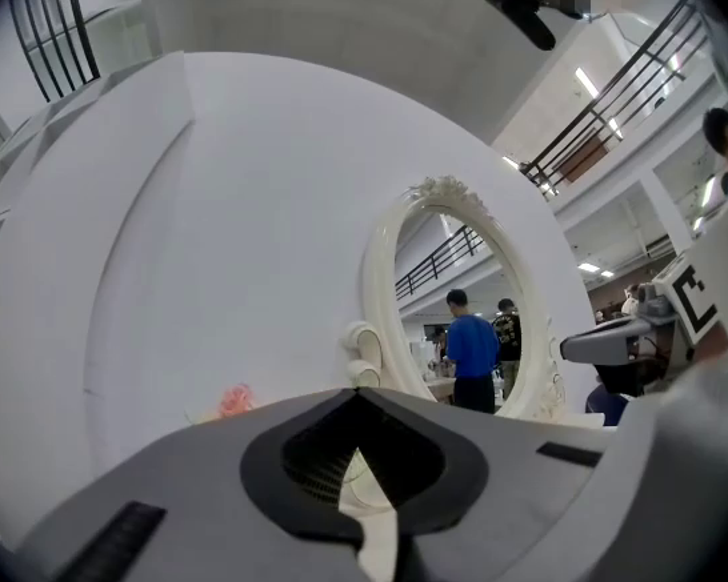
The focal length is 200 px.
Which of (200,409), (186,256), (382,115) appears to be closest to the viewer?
(200,409)

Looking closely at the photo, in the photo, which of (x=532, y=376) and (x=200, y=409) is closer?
(x=200, y=409)

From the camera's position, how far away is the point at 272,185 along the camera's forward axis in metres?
0.419

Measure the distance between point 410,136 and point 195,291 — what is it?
89.7 centimetres

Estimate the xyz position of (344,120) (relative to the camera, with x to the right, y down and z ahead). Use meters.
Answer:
(-0.065, -0.639, 0.610)

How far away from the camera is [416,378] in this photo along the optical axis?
1.059ft

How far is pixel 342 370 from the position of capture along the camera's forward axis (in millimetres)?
327

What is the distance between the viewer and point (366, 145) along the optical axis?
57.4 centimetres

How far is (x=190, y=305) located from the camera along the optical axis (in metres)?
0.286

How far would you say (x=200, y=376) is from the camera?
0.257 meters

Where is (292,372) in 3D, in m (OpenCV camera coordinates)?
(-0.116, 0.134, 0.305)

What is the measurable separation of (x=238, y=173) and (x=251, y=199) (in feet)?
0.344

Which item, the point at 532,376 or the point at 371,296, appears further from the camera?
the point at 532,376

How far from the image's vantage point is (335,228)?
42.4cm

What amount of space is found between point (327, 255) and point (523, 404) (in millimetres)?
580

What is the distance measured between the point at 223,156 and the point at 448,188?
2.108 ft

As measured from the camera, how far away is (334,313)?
1.176 feet

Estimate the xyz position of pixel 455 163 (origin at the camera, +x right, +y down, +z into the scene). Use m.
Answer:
(0.384, -0.527, 0.710)

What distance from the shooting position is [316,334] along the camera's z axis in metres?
0.338

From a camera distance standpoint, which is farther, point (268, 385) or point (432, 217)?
point (432, 217)

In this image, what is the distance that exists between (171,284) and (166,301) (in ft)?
0.114

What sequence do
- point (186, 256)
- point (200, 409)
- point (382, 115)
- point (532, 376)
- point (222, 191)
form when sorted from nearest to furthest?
point (200, 409), point (186, 256), point (222, 191), point (532, 376), point (382, 115)

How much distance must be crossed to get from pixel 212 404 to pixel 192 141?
71.4cm
